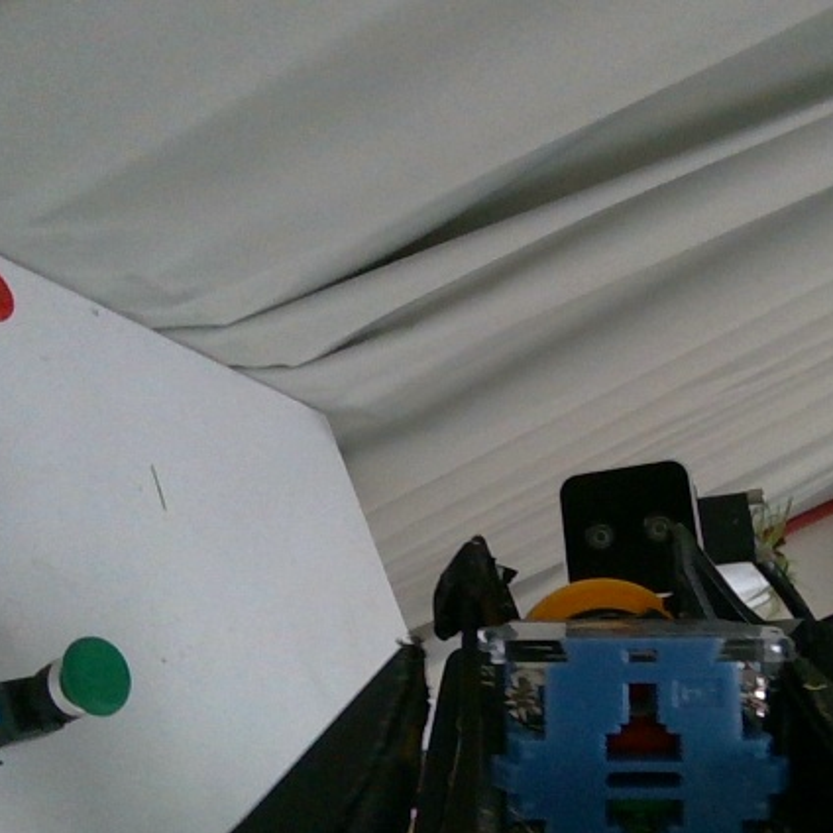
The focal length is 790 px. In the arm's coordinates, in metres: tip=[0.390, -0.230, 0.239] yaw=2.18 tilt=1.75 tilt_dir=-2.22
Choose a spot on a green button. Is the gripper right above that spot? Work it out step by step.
Green button: at (93, 666)
Where the gripper would land: left of the image
Error right in the image ~ -0.007 m (measured parallel to the ground, though from here the point appears right of the landing spot)
Error up in the image ~ 0.243 m
Image right, in the arm's axes = (cos(yaw), sin(yaw)) = (cos(2.18), sin(2.18)) = (-0.572, 0.820)
Image up, in the arm's axes = (-sin(yaw), cos(yaw)) = (-0.820, -0.572)
Move = error right * image right + error up * image up = -0.007 * (-0.572, 0.820) + 0.243 * (-0.820, -0.572) = (-0.195, -0.145) m
Target = tip + move = (0.390, -0.230) + (-0.195, -0.145) = (0.195, -0.375) m
Distance to move = sqrt((-0.195)**2 + (-0.145)**2) = 0.243 m
Lined up (within 0.02 m)? 0.243 >= 0.02, so no
